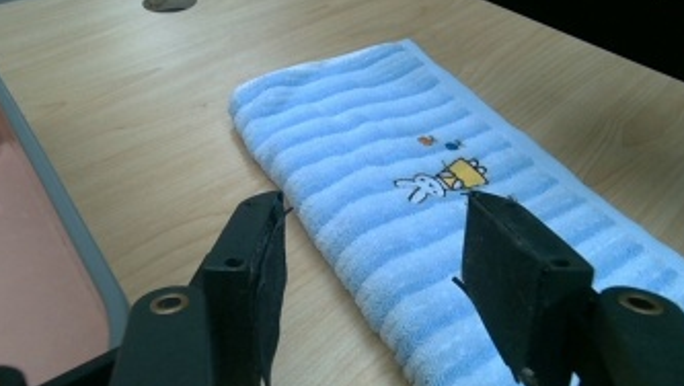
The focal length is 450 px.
Query: How far does the camera sit from the point at (239, 144)? Use centimetres. No need to be exact. Number only.
Result: 28
Query: Please report the distance between the lens and the point at (459, 72). Use centimetres. No need to be exact. Number only.
Result: 35
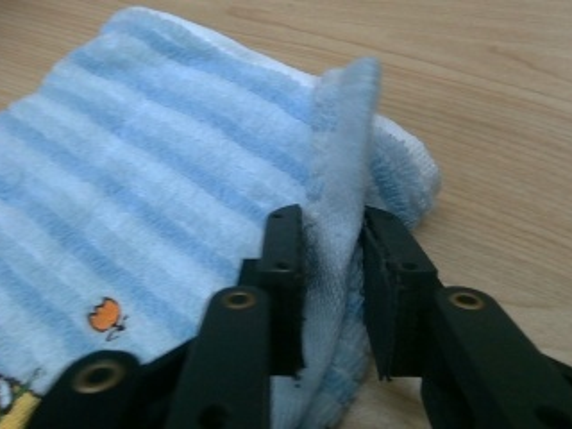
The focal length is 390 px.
Query: How far does the camera sit from the point at (47, 126)? Use centimetres. No need to be exact. Number only.
Result: 13
Query: Please report the distance between the lens and the point at (215, 279). Use centimetres. No need to be exact. Number only.
Result: 10
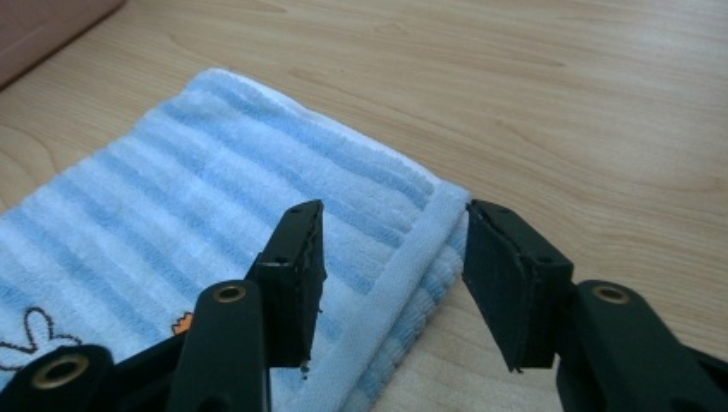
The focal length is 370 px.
Query: How far does the camera sit from the point at (591, 215)? Use centimetres. No need to be exact. Number only.
Result: 15
Query: Please report the distance between the lens and the point at (632, 258). Use centimetres. No need to be exact. Number only.
Result: 14
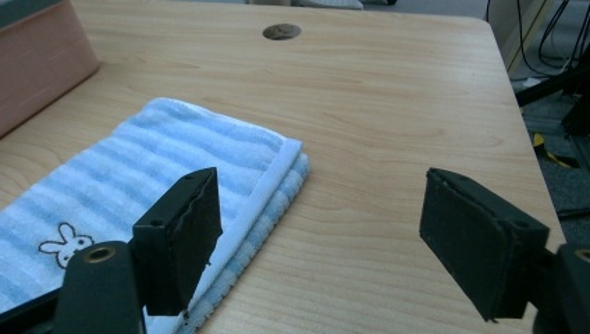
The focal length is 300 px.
Query: How far does the camera sit from the point at (248, 216)? Use centimetres. No need to be exact. Number only.
Result: 17
Query: Please report the distance between the lens and the point at (259, 185). Use centimetres. No need to be exact. Number only.
Result: 19
